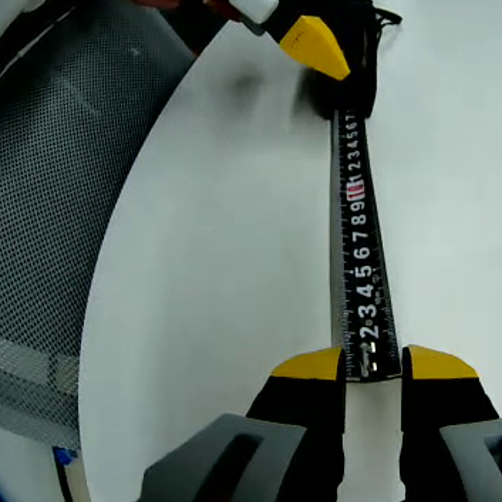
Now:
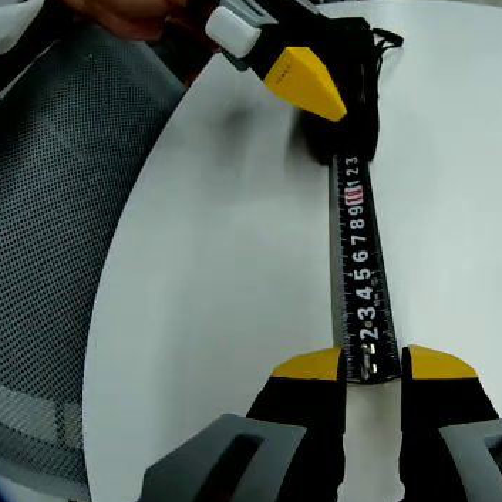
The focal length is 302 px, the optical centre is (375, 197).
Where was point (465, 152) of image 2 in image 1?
[457, 118]
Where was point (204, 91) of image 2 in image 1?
[215, 57]
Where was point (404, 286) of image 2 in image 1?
[398, 225]
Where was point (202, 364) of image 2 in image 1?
[206, 296]
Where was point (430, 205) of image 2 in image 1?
[423, 159]
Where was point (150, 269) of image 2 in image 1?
[158, 213]
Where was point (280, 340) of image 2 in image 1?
[283, 270]
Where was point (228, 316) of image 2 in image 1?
[234, 250]
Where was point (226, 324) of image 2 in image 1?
[232, 258]
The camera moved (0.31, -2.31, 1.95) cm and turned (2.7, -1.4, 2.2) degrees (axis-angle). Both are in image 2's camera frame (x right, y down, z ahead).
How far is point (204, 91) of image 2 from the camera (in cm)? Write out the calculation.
Same point in image 1: (215, 57)
Lens distortion: too large to triangulate
Depth ≈ 30.4 cm
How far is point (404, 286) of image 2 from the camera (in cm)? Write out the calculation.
Same point in image 1: (398, 225)
Lens distortion: small
Without the rotation = (398, 225) rotated by (-2.7, 1.4, -2.2) degrees = (407, 238)
Shift in y = 238 − 286 = -48 px
Pixels from centre = 238 − 197 = 41 px
Depth = (focal length × move down − pixels from centre × move ahead) ÷ shift = (302 × (-2.31) − 41 × 1.95) ÷ (-48) = (-697.62 − 79.95) ÷ (-48) = -777.57 ÷ (-48) = 16.2 cm
